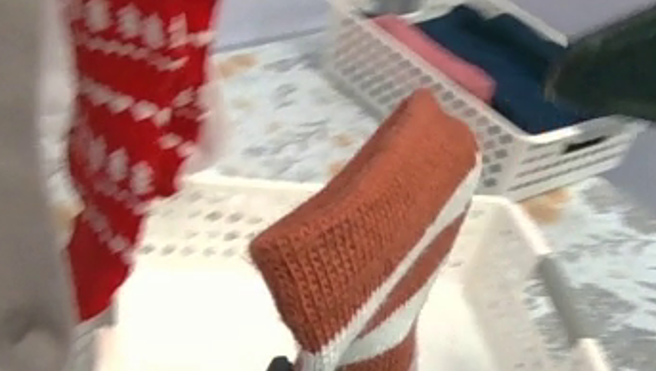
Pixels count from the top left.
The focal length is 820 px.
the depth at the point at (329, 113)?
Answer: approx. 840 mm
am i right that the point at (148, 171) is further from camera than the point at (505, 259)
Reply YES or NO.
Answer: NO
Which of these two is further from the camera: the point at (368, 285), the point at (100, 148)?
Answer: the point at (100, 148)
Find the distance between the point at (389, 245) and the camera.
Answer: approx. 129 mm
